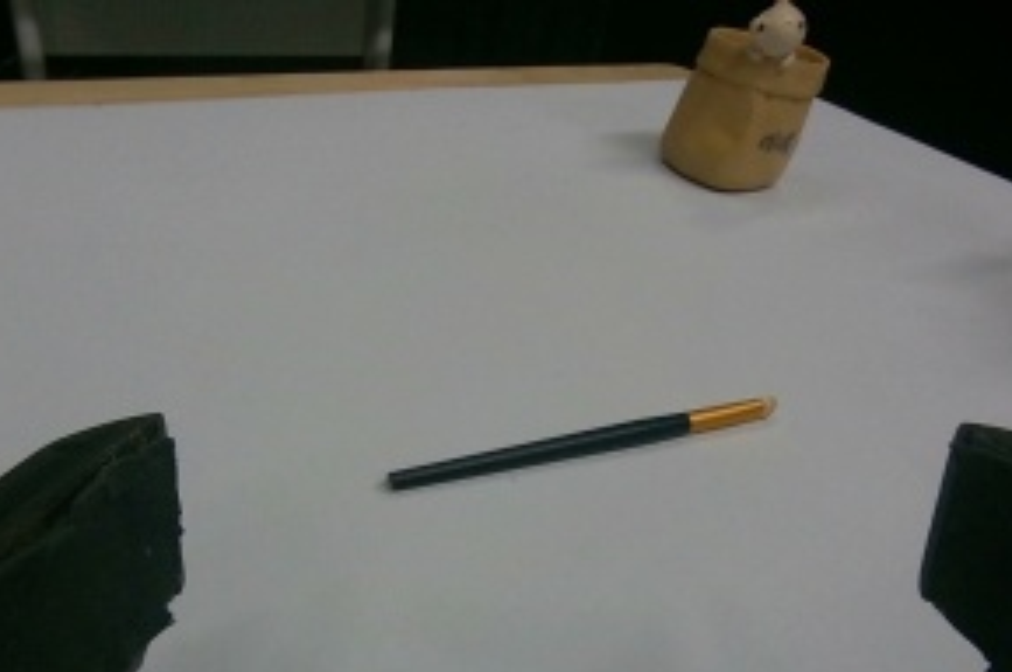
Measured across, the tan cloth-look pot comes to 7.1 centimeters.
